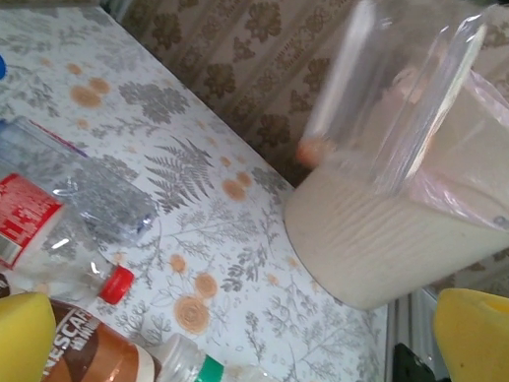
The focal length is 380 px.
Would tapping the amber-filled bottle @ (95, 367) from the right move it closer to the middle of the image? no
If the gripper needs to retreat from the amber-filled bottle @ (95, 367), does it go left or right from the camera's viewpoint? right
